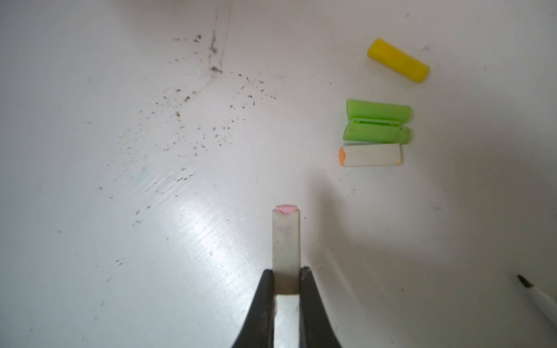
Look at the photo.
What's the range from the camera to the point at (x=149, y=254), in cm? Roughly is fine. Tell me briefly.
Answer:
The estimated depth of the point at (x=149, y=254) from the camera is 14 cm.
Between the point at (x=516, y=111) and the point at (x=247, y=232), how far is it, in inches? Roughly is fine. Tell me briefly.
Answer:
The Euclidean distance from the point at (x=247, y=232) to the point at (x=516, y=111) measures 8 in.
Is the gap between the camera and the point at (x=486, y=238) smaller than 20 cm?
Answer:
yes
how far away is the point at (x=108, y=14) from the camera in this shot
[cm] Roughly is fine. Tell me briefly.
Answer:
The distance between the lens and the point at (x=108, y=14) is 17 cm.
